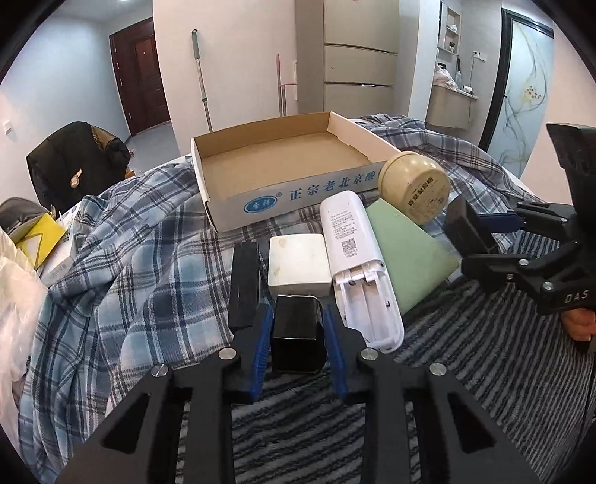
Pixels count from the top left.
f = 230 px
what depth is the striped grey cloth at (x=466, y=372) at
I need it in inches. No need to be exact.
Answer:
4 in
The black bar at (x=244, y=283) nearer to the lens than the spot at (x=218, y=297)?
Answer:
yes
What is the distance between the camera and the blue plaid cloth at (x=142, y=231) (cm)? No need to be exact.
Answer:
20 cm
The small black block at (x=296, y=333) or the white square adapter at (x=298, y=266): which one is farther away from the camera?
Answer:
the white square adapter
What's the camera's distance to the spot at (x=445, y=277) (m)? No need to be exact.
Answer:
0.14 m
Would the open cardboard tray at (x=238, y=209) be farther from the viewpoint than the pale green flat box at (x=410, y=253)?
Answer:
yes
